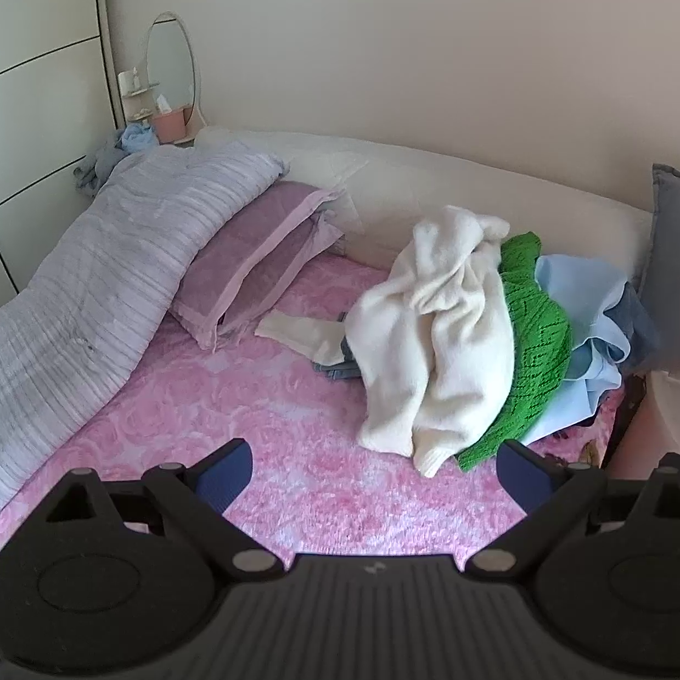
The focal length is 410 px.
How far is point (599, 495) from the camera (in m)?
0.082
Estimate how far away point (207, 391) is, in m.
0.762
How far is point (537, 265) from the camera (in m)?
0.613
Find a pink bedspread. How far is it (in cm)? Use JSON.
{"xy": [320, 493], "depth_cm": 60.9}
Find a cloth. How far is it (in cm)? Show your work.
Position in the image: (430, 337)
Edges: (425, 220), (434, 473)
Apparent size = √((434 − 425)² + (473 − 220)²) = 253 px
Physical size ≈ 40.2 cm
Depth = focal length × physical size ÷ apparent size = 410 × 40.2 ÷ 253 = 65.1 cm
